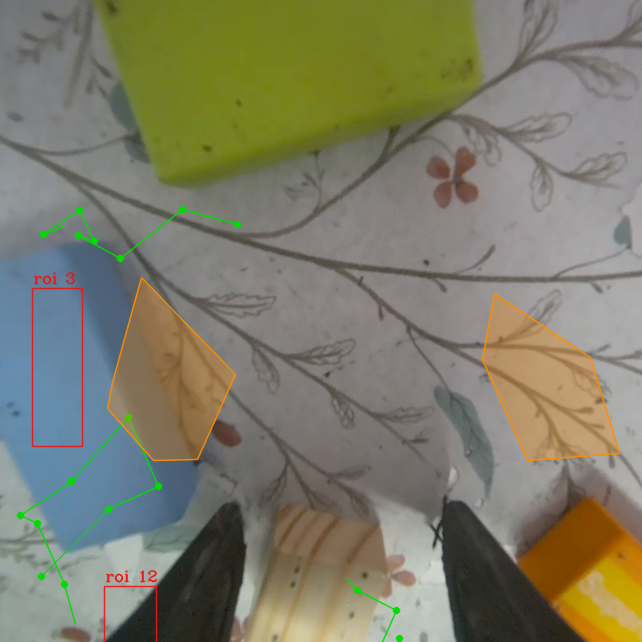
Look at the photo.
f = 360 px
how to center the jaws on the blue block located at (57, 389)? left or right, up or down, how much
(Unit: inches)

left: 2.3, then up: 1.7

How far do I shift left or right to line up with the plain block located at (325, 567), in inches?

left: 0.2

